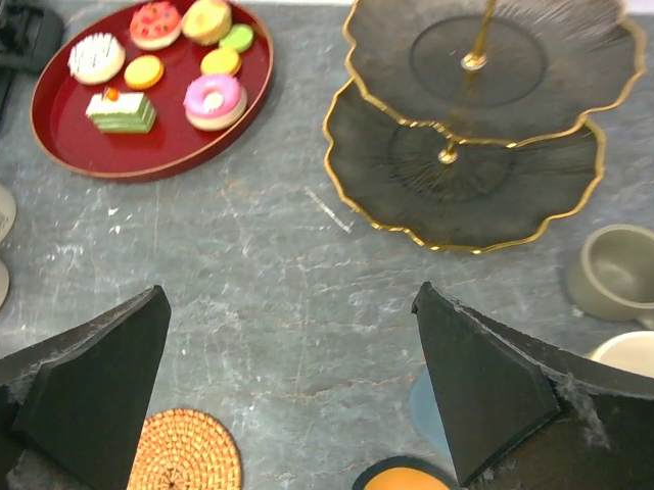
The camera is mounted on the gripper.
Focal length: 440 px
**Of two statements, 'the round red tray at x=115, y=157 is left of the centre' and 'the round red tray at x=115, y=157 is right of the centre', which is false, the second or the first?**
the second

**Pushing the round red tray at x=115, y=157 from its right side in the image, would it travel toward the middle or the edge of the photo?**
the edge

**Suppose the beige mug at x=627, y=270 was the goal and the gripper had been traveling to the left as the camera sees it. Has it stopped short or overshot?**
overshot

**Hit the beige mug at x=627, y=270 from its right side, as seen in the image: would it move toward the picture's middle?**
yes

